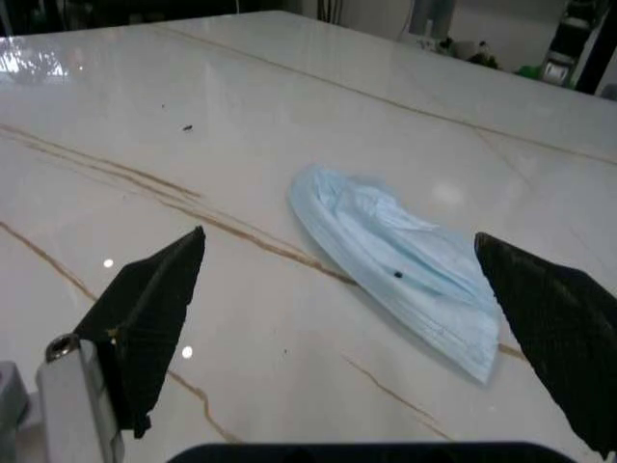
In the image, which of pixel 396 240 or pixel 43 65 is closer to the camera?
pixel 396 240

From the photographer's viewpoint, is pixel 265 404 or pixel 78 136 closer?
pixel 265 404

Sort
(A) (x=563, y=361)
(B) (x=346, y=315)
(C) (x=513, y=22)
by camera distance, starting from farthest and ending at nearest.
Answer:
(C) (x=513, y=22) → (B) (x=346, y=315) → (A) (x=563, y=361)

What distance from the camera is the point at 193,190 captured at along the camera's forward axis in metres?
0.252

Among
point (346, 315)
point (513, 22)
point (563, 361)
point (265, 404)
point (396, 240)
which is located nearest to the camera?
point (563, 361)

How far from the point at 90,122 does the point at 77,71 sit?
0.158 metres

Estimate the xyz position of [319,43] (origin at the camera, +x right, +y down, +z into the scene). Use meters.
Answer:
(0.026, -0.291, 0.635)

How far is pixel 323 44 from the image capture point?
63.8cm

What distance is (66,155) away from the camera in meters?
0.277

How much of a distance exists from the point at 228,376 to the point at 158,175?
17.2 cm

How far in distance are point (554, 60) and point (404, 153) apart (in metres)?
0.569

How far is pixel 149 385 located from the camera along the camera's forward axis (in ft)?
0.262

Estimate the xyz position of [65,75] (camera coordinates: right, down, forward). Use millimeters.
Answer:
(-325, -160, 416)

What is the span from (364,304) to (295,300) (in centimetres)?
4.1

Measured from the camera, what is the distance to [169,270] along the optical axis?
0.301 ft

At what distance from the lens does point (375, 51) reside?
2.041ft

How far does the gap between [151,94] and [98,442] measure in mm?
403

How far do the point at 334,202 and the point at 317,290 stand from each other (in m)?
0.081

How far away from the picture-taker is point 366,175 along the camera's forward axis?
286mm

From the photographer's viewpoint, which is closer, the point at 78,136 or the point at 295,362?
the point at 295,362

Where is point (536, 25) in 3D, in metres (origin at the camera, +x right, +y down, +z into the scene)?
(1.251, -0.854, 1.691)

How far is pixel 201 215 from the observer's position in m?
0.231

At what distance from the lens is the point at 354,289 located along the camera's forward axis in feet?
0.630
